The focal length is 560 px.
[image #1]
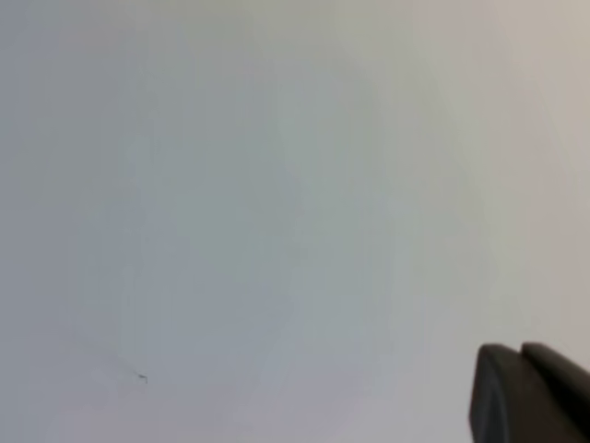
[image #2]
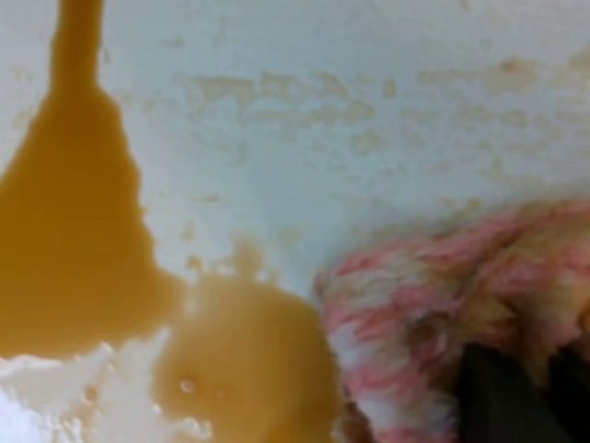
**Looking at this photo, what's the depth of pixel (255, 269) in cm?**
That's 13.8cm.

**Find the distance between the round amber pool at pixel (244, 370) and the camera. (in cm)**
The camera is 14.0cm from the round amber pool at pixel (244, 370).

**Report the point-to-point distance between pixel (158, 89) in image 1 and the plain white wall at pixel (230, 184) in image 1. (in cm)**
Roughly 12.2cm in a straight line.

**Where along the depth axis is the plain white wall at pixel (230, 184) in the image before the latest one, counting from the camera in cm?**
Somewhere near 59.5cm.

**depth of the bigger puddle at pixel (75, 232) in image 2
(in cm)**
The camera is 14.7cm from the bigger puddle at pixel (75, 232) in image 2.

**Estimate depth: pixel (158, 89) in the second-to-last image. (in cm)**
It's roughly 58.6cm from the lens.

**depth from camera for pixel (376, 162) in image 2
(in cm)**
13.1cm or so.

